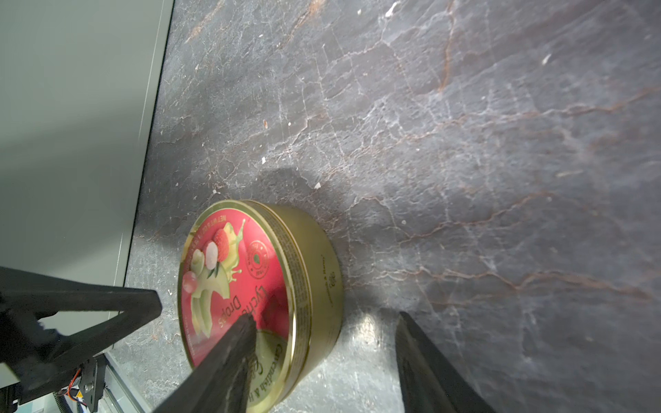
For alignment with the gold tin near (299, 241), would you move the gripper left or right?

left

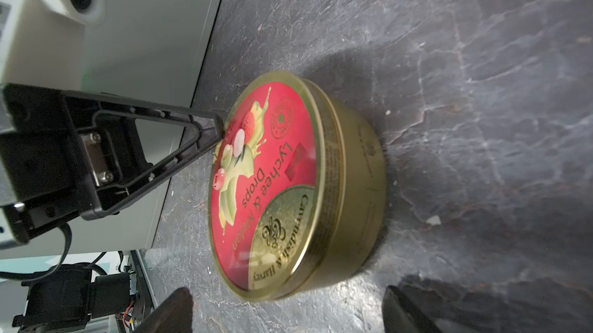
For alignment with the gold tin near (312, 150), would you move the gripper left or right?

right

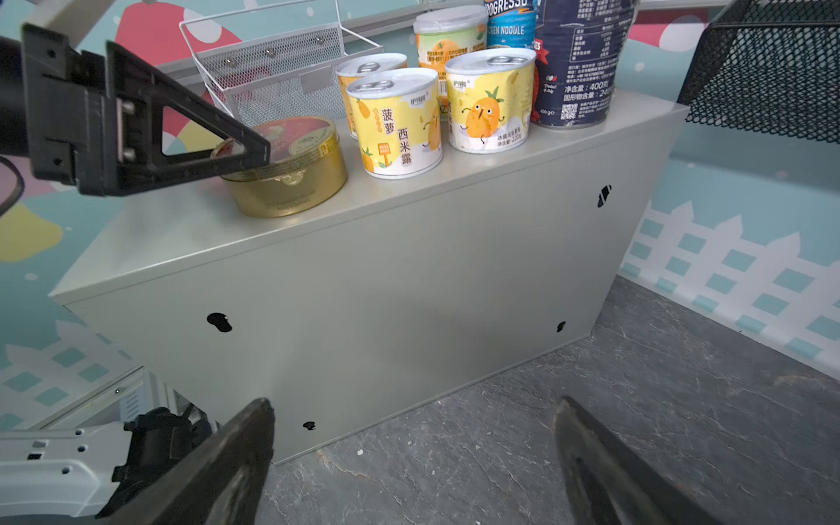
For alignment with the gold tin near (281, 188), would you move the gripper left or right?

left

